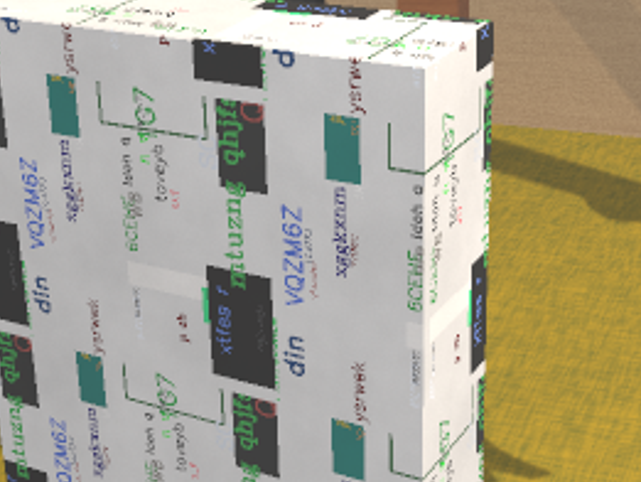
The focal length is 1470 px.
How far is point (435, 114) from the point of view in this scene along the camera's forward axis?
49.0 cm

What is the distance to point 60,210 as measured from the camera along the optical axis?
575 millimetres

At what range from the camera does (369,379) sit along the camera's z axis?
533 millimetres

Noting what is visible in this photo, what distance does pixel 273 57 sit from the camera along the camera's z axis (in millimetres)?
501

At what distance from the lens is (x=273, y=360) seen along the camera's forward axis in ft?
1.81

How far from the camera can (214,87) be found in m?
0.52
